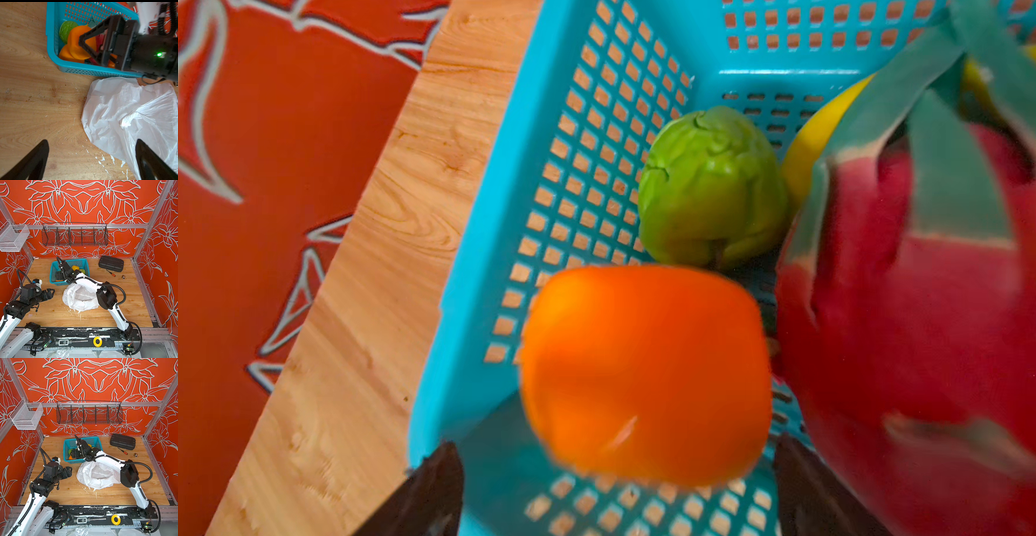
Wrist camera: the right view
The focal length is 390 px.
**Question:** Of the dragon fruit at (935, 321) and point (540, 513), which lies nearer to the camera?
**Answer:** Closer: the dragon fruit at (935, 321)

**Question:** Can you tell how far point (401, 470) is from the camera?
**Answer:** Somewhere near 29.8 cm.

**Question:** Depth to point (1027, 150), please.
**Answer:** I'd say 10.8 cm.

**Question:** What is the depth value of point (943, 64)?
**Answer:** 13.2 cm, roughly.

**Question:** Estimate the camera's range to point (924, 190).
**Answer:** Its depth is about 10.7 cm.

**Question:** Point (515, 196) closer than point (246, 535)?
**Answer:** Yes

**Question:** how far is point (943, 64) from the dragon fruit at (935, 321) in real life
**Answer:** approx 9.6 cm

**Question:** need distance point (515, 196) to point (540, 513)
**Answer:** Close to 10.6 cm.

